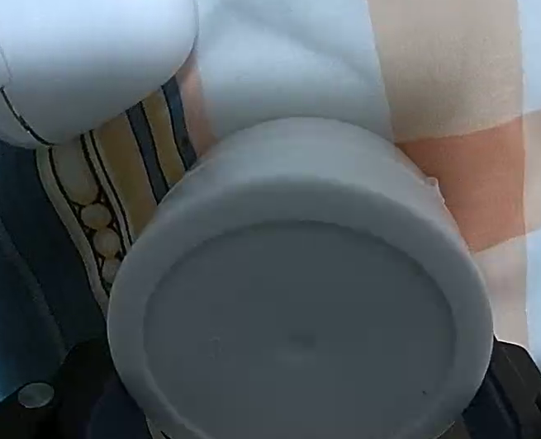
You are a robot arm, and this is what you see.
1. Which is the far one, the point at (463, 294) or the point at (443, 133)?
The point at (443, 133).
2. Range to the point at (409, 40), in cm?
9.3 cm.
3. Figure out whether the point at (211, 431) or the point at (61, 273) is nearer the camera.
The point at (211, 431).
4. The point at (109, 209) is how far from the camera, in cm?
11.0 cm.
5. Give the 3D distance separating the point at (409, 40) and the point at (463, 294). [cm]
5.1 cm.
6. Would the point at (325, 101) be more than 20 cm from the camera in this shot?
No.
7. What's the spatial distance between the point at (443, 133) and the point at (211, 431), in cm?
7.4 cm.
